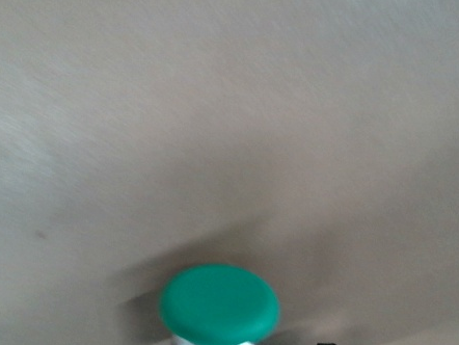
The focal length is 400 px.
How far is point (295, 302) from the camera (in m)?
0.157
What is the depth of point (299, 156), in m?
0.140
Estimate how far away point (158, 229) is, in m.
0.151
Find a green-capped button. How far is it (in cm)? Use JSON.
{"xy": [218, 307], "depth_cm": 12.6}
